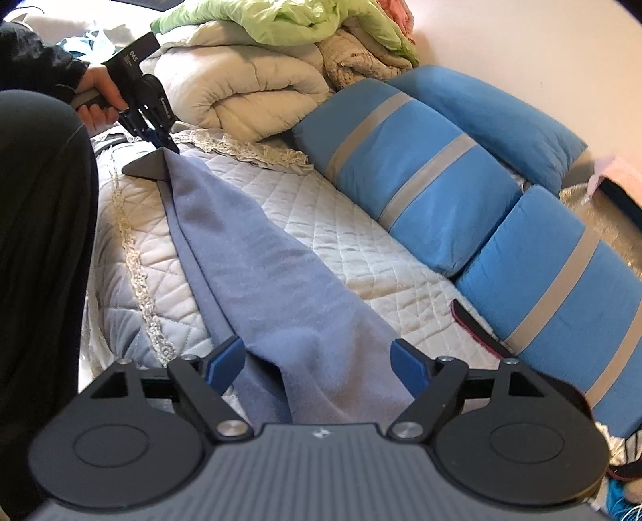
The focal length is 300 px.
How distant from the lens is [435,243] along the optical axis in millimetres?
594

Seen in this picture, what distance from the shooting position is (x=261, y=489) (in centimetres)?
3.9

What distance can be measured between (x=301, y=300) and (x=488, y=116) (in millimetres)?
745

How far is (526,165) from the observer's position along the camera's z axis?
0.578 metres

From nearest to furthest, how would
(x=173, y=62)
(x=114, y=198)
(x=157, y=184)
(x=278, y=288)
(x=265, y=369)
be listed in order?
(x=265, y=369)
(x=278, y=288)
(x=114, y=198)
(x=157, y=184)
(x=173, y=62)

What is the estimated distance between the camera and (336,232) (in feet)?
1.712

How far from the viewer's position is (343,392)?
0.588 feet

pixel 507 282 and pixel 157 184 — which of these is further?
pixel 507 282

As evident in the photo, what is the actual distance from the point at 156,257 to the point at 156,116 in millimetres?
196

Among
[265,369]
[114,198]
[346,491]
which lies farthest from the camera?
[114,198]

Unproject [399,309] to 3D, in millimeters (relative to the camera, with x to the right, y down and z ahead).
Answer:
(110, 53, 399)

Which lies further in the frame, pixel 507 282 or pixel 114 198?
pixel 507 282

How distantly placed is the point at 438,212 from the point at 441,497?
63.0 centimetres

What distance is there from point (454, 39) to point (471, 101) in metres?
0.501

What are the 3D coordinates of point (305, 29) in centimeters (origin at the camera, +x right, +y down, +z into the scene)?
(-3.3, -58.1, 54.2)

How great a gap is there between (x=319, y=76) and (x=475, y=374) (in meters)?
0.837

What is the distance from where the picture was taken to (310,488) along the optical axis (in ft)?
0.131

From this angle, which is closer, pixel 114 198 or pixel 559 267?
pixel 114 198

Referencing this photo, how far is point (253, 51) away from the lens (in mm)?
565

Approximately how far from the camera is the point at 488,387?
0.253ft

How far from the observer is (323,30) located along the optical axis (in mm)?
582

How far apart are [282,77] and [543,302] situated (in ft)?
2.568

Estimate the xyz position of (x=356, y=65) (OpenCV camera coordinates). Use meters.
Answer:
(0.114, -0.620, 0.741)
